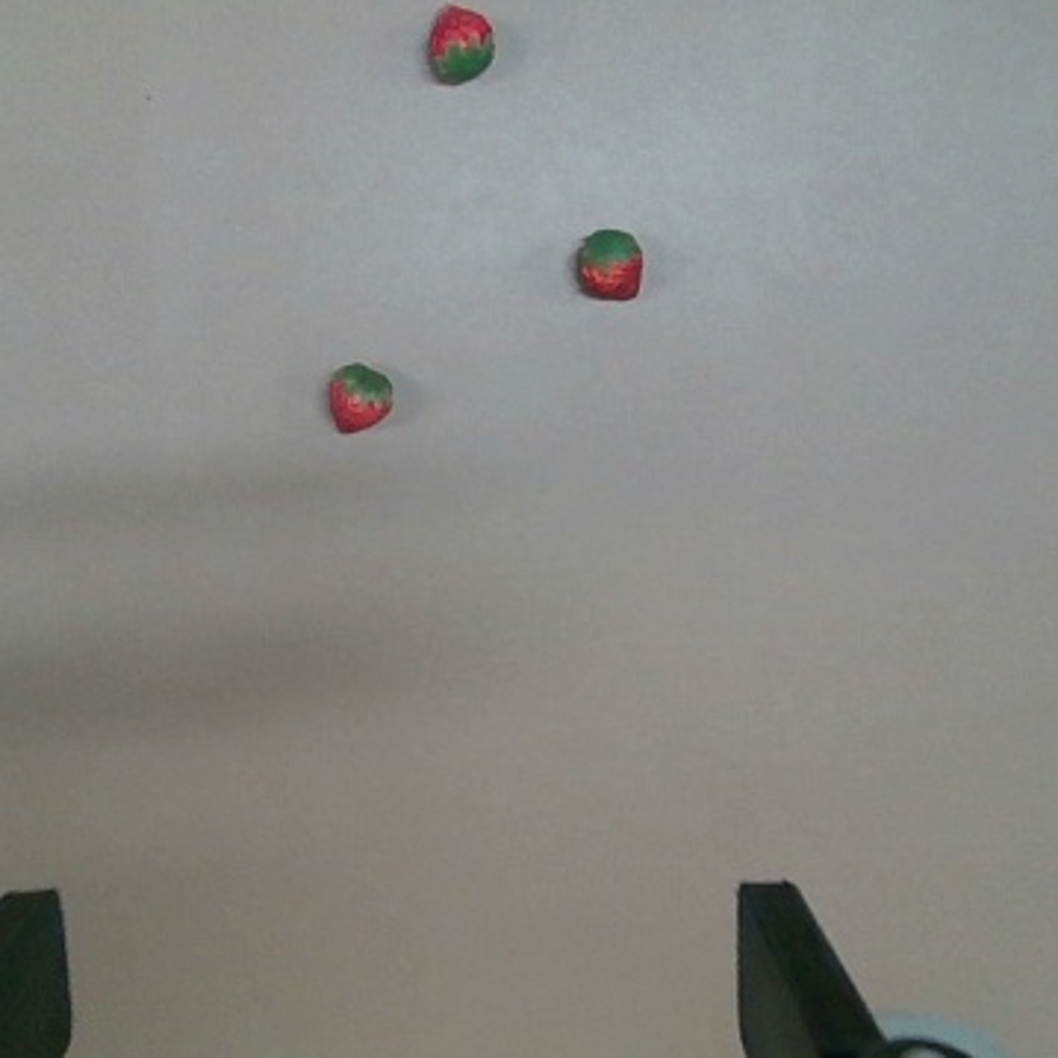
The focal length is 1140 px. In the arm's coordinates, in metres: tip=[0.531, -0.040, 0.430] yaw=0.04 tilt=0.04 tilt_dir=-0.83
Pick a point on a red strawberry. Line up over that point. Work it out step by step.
Red strawberry: at (611, 254)
Where the gripper would land: (428, 479)
Gap right in the picture ≈ 0.093 m
Gap up in the picture ≈ 0.113 m
Picture right, in the arm's axes = (cos(yaw), sin(yaw)) = (cos(0.04), sin(0.04)) = (0.999, 0.040)
Picture up, in the arm's axes = (-sin(yaw), cos(yaw)) = (-0.040, 0.999)
Move = gap right × picture right + gap up × picture up = 0.093 × (0.999, 0.040) + 0.113 × (-0.040, 0.999) = (0.088, 0.117) m
New position = tip + move = (0.531, -0.040) + (0.088, 0.117) = (0.619, 0.077) m
Length of the move = √(0.088² + 0.117²) = 0.146 m
Lined up to begin with (within 0.02 m)? 0.146 ≥ 0.02, so no
